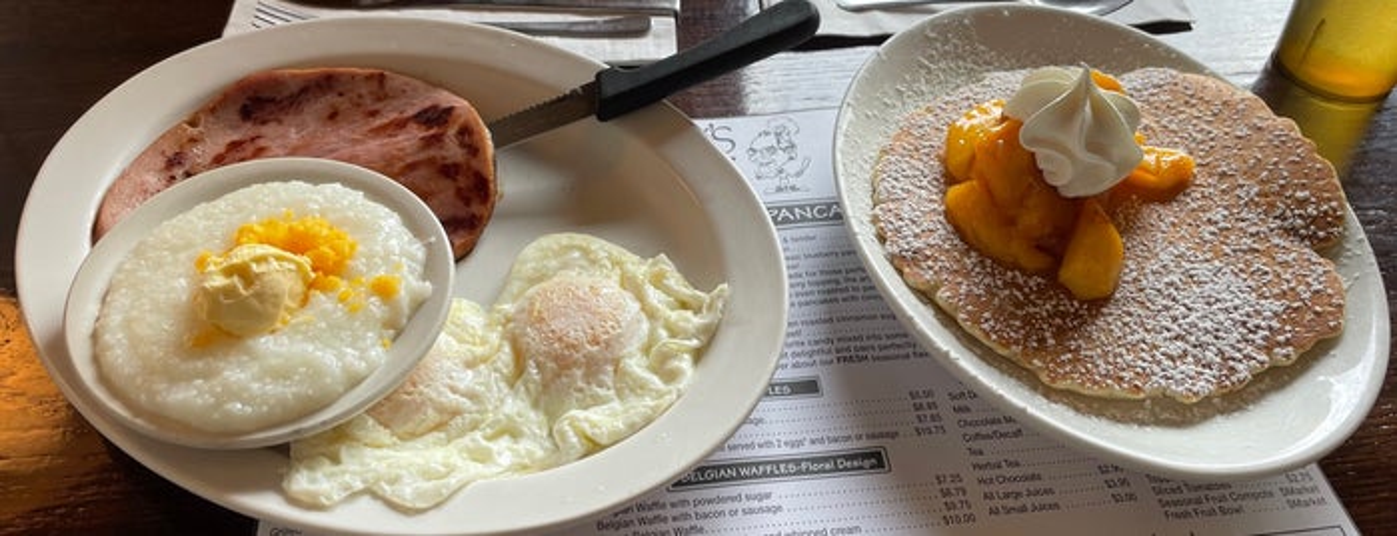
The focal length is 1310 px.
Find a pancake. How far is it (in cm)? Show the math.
Pixel: (1178, 253)
Edge pixels: (882, 241), (1330, 261)
Span in pixels = sqrt((1330 - 882)^2 + (261 - 241)^2) = 448 px
Real span ≈ 18.5 cm
Distance = focal length * real span / span in pixels = 1310 * 18.5 / 448 = 54.1 cm
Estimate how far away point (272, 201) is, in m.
0.491
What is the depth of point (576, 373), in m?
0.490
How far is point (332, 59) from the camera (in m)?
0.605
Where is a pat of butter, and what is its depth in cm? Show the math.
Pixel: (252, 289)
Edge pixels: (194, 305), (312, 273)
Span in pixels = sqrt((312 - 194)^2 + (305 - 273)^2) = 122 px
Real span ≈ 4.1 cm
Distance = focal length * real span / span in pixels = 1310 * 4.1 / 122 = 44.0 cm
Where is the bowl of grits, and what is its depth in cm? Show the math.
Pixel: (260, 303)
Edge pixels: (72, 355), (448, 251)
Span in pixels = sqrt((448 - 72)^2 + (355 - 251)^2) = 390 px
Real span ≈ 13.6 cm
Distance = focal length * real span / span in pixels = 1310 * 13.6 / 390 = 45.7 cm
